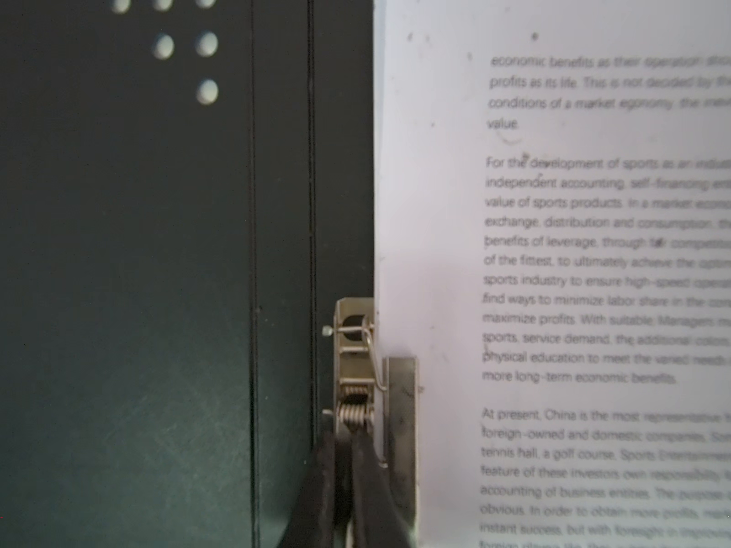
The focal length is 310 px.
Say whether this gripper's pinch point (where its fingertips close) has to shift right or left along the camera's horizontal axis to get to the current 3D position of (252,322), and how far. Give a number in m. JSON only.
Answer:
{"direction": "left", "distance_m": 0.029}

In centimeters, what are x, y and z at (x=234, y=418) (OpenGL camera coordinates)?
(-4.4, -4.5, -9.8)

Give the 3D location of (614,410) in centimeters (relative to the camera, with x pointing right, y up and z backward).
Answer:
(7.7, -4.0, -10.2)

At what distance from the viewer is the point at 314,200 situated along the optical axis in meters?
0.101

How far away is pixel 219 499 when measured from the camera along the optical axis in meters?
0.098

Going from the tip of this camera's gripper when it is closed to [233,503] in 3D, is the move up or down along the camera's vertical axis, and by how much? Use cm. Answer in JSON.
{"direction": "down", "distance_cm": 2.1}

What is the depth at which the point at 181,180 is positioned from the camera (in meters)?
0.099

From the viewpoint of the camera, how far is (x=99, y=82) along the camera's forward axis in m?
0.098

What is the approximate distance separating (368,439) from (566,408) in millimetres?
64

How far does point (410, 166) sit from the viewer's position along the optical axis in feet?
0.321

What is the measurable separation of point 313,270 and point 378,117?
0.050 meters

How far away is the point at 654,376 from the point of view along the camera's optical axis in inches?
4.07

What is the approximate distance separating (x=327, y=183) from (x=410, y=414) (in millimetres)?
74

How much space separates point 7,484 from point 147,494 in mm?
50

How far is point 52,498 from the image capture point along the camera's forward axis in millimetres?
96

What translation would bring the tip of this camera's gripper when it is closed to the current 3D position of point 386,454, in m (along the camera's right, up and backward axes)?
(0.015, -0.002, -0.002)

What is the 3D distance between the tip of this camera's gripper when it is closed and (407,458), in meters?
0.022

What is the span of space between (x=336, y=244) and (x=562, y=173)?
0.073 m

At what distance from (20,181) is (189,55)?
7.1cm

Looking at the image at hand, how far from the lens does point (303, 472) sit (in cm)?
9.9

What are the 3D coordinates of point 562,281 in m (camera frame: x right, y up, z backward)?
(0.061, -0.002, -0.101)

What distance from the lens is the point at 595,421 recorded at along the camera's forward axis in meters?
0.102
